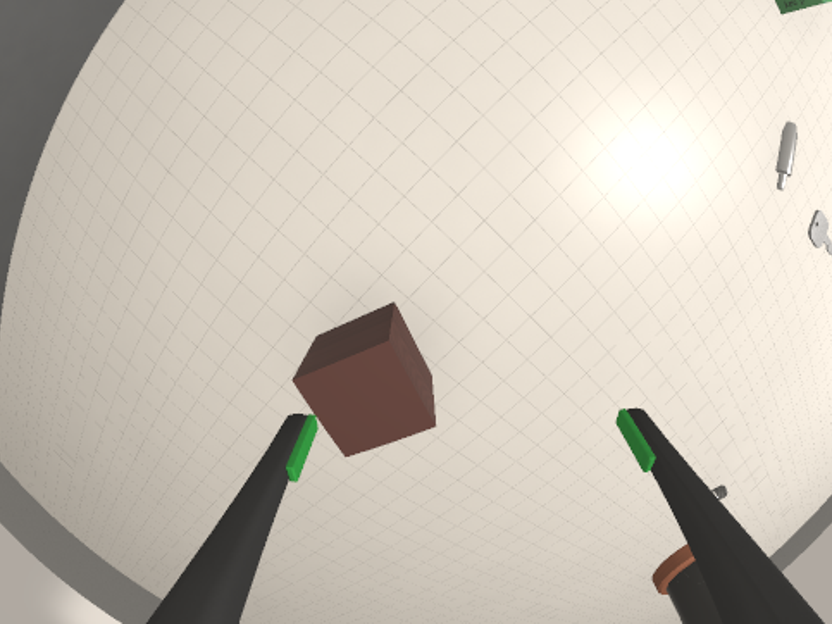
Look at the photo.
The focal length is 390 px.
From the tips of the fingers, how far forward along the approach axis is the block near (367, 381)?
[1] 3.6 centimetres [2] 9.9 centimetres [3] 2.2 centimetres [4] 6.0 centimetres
1
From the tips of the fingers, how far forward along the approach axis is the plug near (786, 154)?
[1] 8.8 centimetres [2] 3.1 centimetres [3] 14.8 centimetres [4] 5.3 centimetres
1
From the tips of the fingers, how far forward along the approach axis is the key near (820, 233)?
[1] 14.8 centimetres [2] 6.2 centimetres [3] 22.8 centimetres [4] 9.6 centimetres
4
